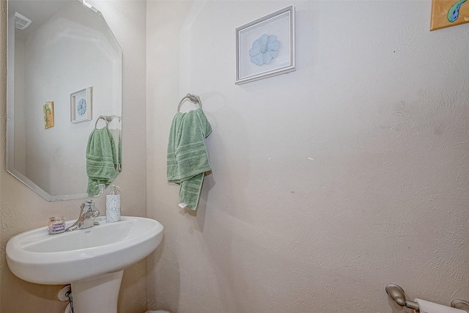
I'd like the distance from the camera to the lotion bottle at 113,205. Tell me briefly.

116.9 cm or so.

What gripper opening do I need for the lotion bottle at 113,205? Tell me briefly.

Probably around 6.2 cm.

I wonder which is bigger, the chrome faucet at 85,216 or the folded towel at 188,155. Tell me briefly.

The folded towel, in real size.

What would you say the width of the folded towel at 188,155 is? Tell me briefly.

Somewhere near 17.3 cm.

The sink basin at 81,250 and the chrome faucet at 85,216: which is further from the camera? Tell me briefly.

The chrome faucet.

